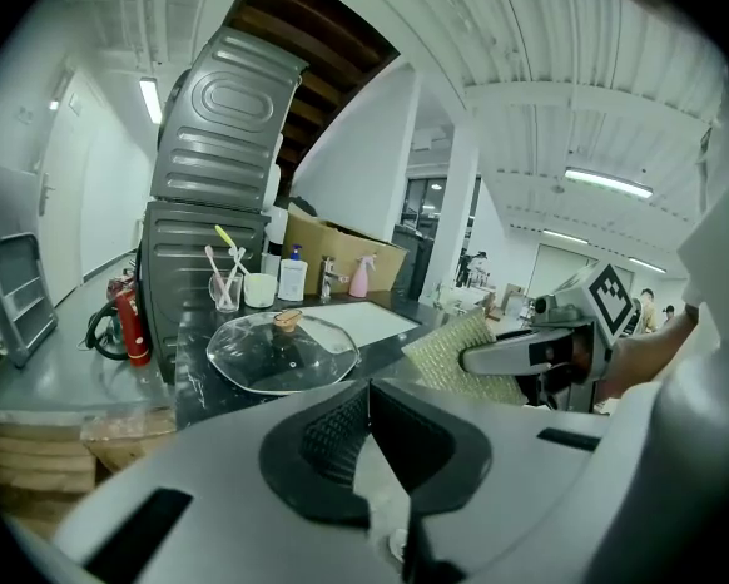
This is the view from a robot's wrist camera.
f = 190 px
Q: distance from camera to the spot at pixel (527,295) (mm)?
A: 5102 mm
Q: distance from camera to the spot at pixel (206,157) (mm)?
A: 509 mm
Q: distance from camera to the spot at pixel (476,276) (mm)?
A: 5570 mm
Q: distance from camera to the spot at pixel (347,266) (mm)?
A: 870 mm
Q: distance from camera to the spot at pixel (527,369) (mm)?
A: 128 mm
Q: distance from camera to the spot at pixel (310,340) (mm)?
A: 425 mm
